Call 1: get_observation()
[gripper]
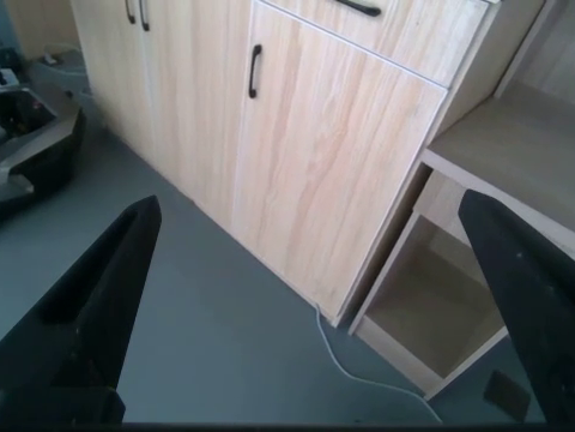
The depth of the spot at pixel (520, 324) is 101 mm.
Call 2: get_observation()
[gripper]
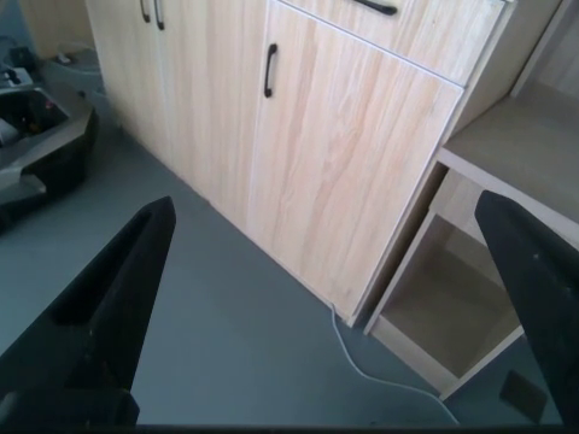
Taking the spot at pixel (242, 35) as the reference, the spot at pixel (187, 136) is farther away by 303 mm.
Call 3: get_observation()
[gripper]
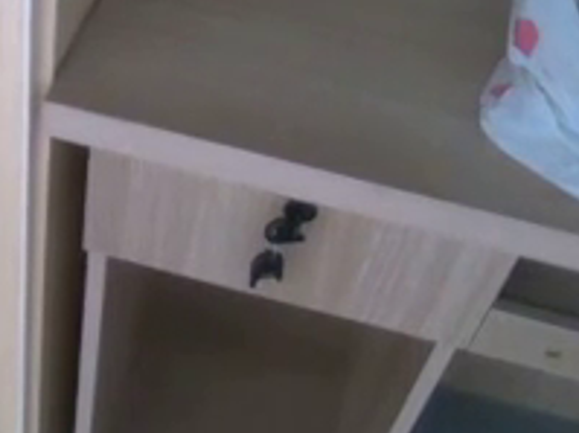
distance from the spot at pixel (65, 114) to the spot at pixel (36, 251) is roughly 121 mm
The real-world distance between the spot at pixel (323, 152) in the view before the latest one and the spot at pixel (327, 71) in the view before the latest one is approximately 159 mm.
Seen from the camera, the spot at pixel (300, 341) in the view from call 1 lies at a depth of 1012 mm.
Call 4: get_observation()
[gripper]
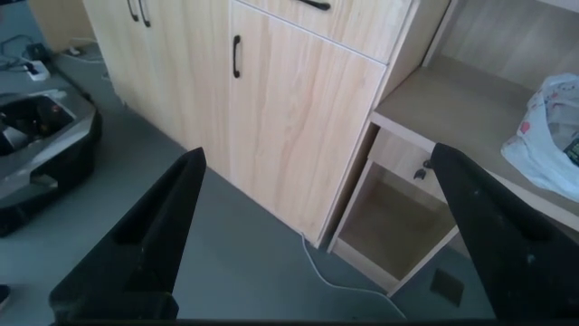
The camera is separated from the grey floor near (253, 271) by 963 mm.
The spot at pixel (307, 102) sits 705 mm from the camera.
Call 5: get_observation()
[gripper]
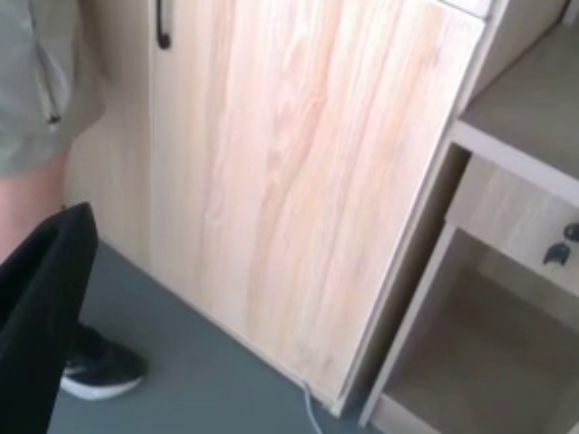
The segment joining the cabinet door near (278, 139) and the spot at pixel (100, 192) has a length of 413 mm.
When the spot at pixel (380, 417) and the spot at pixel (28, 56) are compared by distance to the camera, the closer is the spot at pixel (28, 56).
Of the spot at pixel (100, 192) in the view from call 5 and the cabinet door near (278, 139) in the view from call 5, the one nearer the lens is the cabinet door near (278, 139) in the view from call 5.
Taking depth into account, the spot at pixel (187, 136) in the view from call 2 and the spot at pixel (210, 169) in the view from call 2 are 112 mm apart.
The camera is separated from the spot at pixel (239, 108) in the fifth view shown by 785 mm.
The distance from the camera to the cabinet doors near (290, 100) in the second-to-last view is 731 mm.
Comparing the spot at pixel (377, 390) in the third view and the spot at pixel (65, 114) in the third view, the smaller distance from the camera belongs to the spot at pixel (65, 114) in the third view.
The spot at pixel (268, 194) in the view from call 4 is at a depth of 1000 mm.
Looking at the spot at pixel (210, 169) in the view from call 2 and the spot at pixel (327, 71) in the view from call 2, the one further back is the spot at pixel (210, 169) in the view from call 2.
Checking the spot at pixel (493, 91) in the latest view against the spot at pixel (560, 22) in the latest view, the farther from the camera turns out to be the spot at pixel (560, 22) in the latest view.
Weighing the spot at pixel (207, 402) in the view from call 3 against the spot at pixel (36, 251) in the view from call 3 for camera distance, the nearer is the spot at pixel (36, 251) in the view from call 3.
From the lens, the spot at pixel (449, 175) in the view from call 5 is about 713 mm away.
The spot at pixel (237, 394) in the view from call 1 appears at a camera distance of 912 mm.
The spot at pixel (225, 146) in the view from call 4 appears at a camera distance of 1001 mm.
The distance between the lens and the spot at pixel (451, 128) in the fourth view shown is 618 mm.
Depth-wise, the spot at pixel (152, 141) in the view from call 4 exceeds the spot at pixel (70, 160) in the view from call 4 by 233 mm.
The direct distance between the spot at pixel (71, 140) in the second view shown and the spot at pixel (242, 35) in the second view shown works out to 607 mm.
